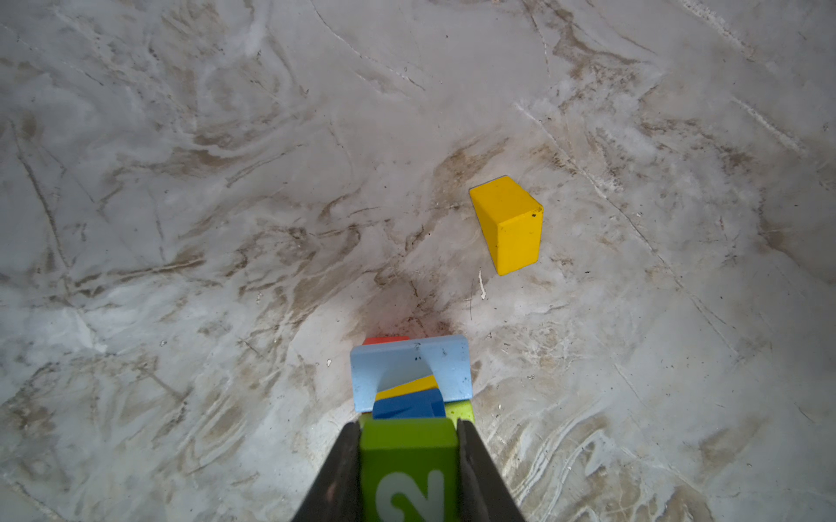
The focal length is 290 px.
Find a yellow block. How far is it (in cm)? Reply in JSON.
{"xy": [509, 212], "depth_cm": 17.4}
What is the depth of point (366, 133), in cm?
19.5
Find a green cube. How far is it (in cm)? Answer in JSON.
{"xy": [407, 448], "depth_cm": 8.3}
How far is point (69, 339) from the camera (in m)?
0.182
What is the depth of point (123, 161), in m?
0.186
